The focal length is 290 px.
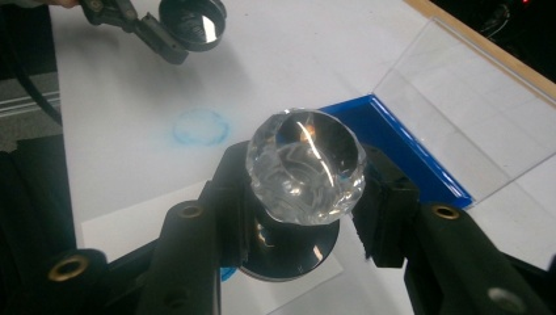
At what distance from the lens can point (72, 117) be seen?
24.5 centimetres

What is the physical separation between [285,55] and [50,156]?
0.877 ft

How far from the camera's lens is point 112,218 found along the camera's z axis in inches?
7.73

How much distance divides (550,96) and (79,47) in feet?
1.918

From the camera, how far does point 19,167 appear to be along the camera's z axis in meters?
0.265

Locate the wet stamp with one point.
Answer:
(306, 168)

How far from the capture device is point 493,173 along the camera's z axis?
0.264 m

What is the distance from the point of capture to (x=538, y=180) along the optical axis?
265 millimetres

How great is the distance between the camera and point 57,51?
0.963 feet

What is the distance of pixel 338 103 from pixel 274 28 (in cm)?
14.8

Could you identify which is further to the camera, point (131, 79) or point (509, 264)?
point (131, 79)

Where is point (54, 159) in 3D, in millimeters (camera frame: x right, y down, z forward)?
(-217, 2, 276)

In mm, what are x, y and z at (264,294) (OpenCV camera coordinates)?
(-8, 86, 179)

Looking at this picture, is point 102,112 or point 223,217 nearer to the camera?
point 223,217

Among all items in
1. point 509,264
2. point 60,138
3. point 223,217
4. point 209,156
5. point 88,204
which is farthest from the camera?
point 60,138

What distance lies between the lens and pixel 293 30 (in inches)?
14.54

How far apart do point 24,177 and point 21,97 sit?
1.158 metres

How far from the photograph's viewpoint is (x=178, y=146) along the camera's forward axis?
239 millimetres
